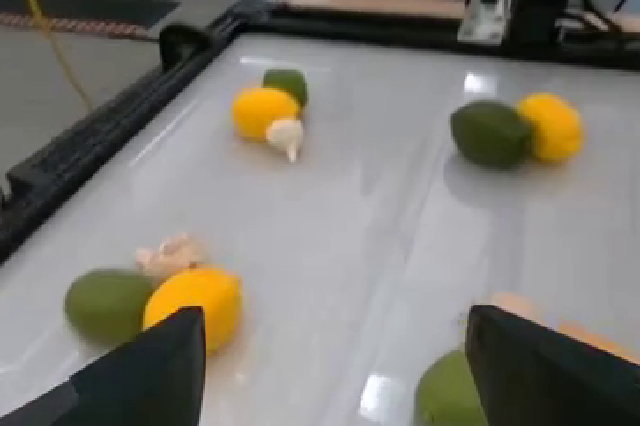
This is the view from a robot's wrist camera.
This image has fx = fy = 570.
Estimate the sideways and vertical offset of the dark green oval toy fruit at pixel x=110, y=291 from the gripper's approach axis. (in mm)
119 left, 97 down

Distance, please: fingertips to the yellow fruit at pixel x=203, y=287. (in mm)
251

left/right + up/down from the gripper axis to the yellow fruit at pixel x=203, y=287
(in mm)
59 left, 92 down

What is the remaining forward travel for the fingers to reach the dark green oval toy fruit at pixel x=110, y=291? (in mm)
231

